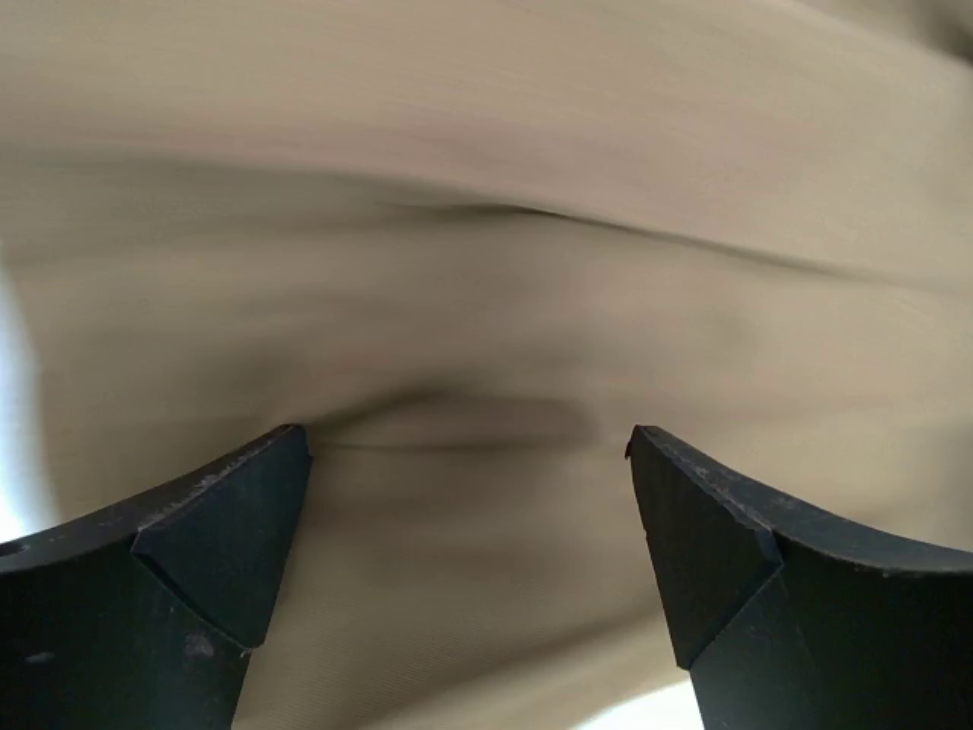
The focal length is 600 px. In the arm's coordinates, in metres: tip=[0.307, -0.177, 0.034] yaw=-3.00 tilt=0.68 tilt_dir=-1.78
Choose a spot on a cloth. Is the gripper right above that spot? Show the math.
Cloth: pixel (472, 239)
Where the gripper would land: (456, 421)
Offset right in the image ≈ 0.006 m
Offset up in the image ≈ 0.048 m
Image right, in the arm's axes = (cos(yaw), sin(yaw)) = (cos(-3.00), sin(-3.00)) = (-0.990, -0.141)
Image up, in the arm's axes = (-sin(yaw), cos(yaw)) = (0.141, -0.990)
Move = offset right · image right + offset up · image up = 0.006 · (-0.990, -0.141) + 0.048 · (0.141, -0.990) = (0.001, -0.048) m
Target = tip + move = (0.307, -0.177) + (0.001, -0.048) = (0.308, -0.225) m
Length of the move = √(0.001² + (-0.048)²) = 0.048 m
Lined up (within 0.02 m)? 0.048 ≥ 0.02, so no
